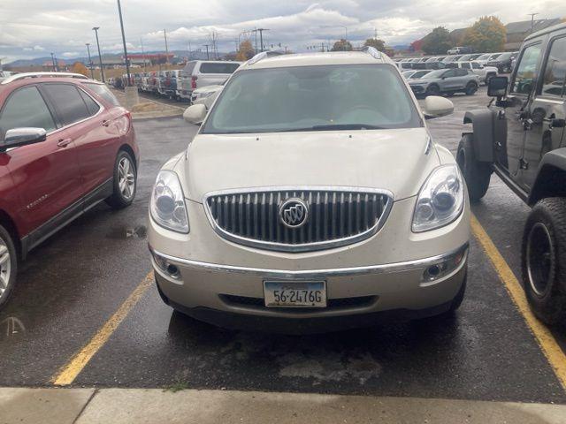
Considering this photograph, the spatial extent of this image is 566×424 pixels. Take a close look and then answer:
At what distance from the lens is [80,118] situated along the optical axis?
18.6 ft

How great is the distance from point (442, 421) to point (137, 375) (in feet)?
5.64

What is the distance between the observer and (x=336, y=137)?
3609mm

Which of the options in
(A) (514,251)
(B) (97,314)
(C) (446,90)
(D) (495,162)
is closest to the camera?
(B) (97,314)

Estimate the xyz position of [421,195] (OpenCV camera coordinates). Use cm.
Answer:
(78, -9, 294)

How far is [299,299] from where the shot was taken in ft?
9.24

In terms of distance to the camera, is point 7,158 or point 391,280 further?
point 7,158

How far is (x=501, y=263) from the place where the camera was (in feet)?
14.9

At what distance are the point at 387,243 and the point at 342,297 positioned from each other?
380mm

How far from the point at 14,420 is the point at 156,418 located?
29.6 inches

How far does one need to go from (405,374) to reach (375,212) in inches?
38.2

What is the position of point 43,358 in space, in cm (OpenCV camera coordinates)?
(-152, 93, 330)

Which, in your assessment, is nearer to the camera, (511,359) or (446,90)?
(511,359)

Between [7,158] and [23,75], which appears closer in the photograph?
[7,158]

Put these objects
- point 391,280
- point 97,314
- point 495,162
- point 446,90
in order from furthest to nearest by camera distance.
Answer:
point 446,90
point 495,162
point 97,314
point 391,280

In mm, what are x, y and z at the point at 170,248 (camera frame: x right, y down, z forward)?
(-653, 213, 3006)

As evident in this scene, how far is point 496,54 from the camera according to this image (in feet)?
144

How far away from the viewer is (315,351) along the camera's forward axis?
10.8 ft

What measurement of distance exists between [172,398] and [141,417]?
0.64 feet

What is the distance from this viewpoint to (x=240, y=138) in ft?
12.4

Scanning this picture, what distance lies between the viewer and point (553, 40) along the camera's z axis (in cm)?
414

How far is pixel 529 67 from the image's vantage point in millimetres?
4730

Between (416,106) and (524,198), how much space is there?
133 centimetres
